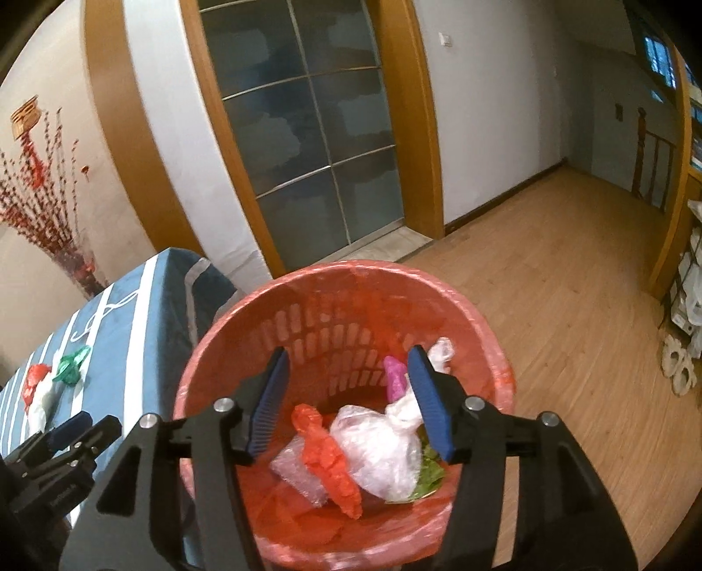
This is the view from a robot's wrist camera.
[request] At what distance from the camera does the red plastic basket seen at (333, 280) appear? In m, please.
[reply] 0.29 metres.
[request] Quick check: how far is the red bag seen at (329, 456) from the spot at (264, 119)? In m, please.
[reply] 1.28 metres.
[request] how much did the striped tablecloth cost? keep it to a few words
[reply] can't tell from a photo
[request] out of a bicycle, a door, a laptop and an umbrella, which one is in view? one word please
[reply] door
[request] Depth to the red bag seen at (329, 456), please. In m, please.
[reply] 0.26 metres.
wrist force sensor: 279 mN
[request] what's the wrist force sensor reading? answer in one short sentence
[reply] the wrist force sensor reads 279 mN.
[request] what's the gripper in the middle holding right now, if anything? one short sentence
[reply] it isn't holding anything, its jaws are open and empty.
